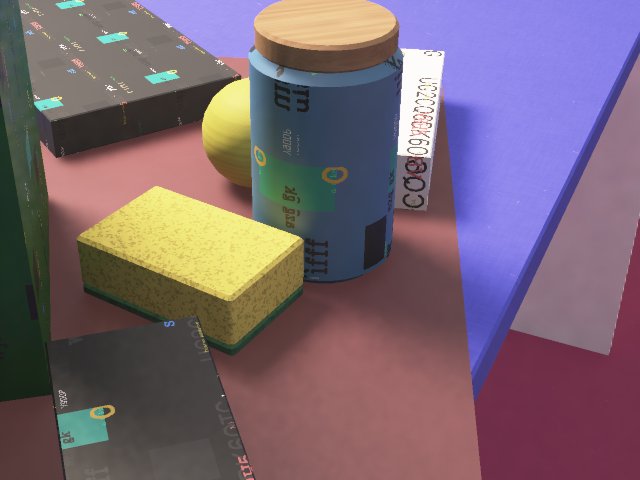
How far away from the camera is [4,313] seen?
0.46 m

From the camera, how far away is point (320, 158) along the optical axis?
1.729ft

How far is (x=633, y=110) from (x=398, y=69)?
89.9cm

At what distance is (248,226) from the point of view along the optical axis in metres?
0.56

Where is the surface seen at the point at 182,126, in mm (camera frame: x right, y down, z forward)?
(-101, -83, 742)

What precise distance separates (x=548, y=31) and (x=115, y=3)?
38.5 cm

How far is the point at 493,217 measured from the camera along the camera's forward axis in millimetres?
642

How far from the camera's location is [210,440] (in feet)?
1.20

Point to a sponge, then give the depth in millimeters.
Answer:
(193,266), 524 millimeters

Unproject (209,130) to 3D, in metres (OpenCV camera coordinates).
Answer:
(-0.070, -0.069, 0.638)

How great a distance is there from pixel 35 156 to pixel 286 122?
154 millimetres

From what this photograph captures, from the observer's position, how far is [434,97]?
0.70 metres

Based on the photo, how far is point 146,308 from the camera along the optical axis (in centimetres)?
54.1

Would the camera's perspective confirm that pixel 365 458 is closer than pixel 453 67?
Yes

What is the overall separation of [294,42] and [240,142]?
134 millimetres

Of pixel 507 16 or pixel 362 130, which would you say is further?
pixel 507 16

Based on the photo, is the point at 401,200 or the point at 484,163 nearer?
the point at 401,200

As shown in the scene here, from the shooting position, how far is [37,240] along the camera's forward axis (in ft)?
1.70
